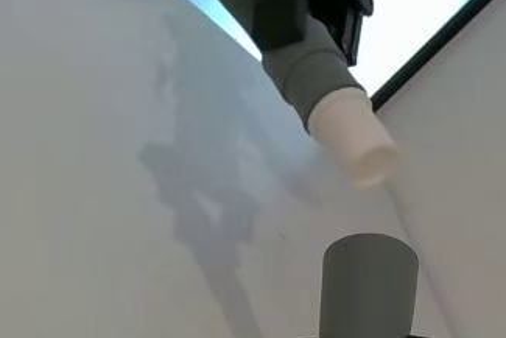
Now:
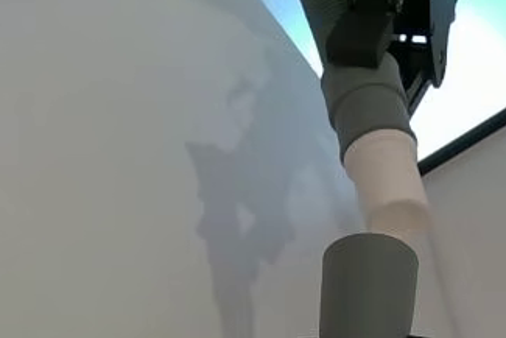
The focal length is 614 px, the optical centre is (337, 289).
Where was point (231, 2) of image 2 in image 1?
out of view
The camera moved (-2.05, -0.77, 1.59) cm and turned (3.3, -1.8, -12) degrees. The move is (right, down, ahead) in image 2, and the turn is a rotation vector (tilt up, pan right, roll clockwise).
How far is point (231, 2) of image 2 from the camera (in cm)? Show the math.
Same point in image 1: out of view, so can't triangulate
Depth: about 59.2 cm
